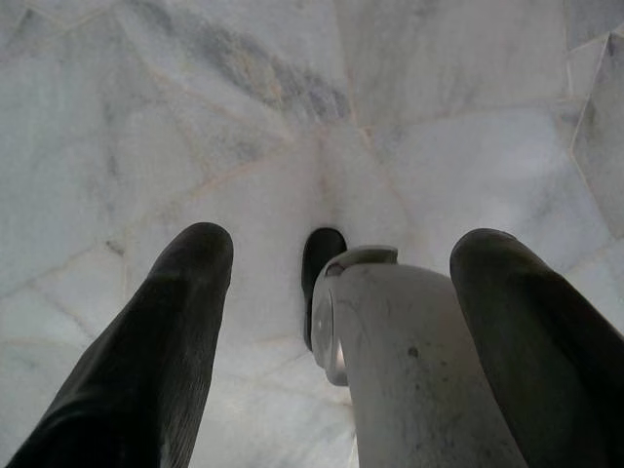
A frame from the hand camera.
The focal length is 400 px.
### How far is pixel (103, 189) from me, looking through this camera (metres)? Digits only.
0.623

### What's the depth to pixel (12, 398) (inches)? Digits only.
24.8

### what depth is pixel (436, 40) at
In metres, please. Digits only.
0.642

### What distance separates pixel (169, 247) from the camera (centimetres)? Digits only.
8.7

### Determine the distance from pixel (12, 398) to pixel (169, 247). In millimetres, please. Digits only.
753

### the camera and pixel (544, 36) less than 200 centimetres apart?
Yes.

